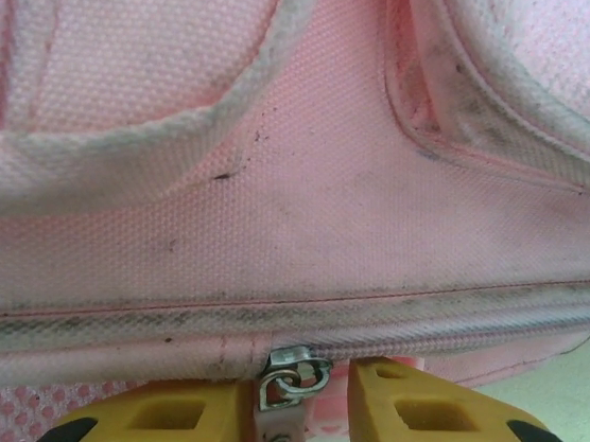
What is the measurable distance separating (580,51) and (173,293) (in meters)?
0.08

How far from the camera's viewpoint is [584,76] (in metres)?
0.06

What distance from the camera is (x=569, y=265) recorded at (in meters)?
0.10

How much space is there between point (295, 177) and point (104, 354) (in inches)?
1.74

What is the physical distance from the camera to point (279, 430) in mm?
82

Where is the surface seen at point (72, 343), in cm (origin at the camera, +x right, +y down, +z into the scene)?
(-3.7, 2.0, 6.8)

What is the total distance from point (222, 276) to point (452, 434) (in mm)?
45

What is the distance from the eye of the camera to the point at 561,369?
0.511 feet

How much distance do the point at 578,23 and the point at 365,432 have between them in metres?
0.07

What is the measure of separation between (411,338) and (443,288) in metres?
0.01

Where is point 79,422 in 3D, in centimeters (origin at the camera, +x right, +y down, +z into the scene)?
(-3.4, 3.1, 6.4)

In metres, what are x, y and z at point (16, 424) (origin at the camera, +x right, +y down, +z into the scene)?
(-0.060, 0.044, 0.090)

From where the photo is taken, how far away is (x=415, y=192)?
0.08 metres

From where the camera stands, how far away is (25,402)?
0.09m

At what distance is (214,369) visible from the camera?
0.07 metres

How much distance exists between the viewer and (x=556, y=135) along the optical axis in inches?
2.54

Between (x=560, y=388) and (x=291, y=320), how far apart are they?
0.443ft

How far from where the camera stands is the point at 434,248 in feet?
0.28
